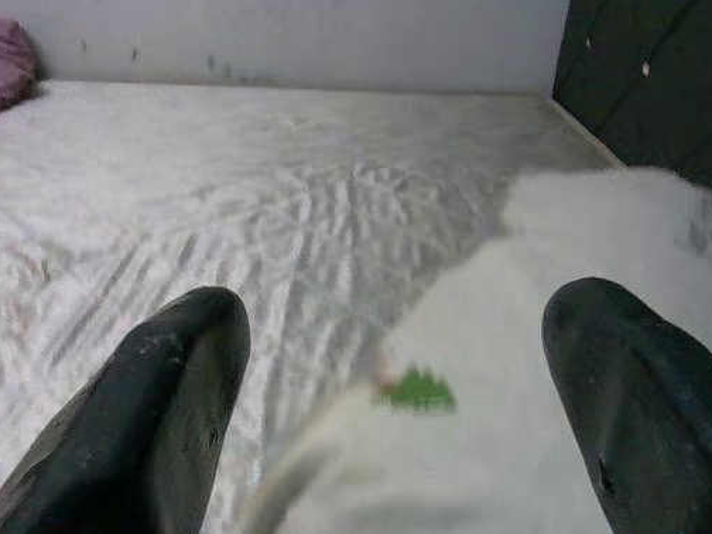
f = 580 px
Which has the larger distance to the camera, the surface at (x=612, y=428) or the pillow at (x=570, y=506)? The pillow at (x=570, y=506)
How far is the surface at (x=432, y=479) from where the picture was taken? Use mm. 301 mm
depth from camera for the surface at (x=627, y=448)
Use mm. 75 mm
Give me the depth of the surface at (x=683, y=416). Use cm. 6.3 cm
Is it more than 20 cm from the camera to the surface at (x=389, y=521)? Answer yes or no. Yes
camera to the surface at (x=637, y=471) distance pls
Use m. 0.072 m
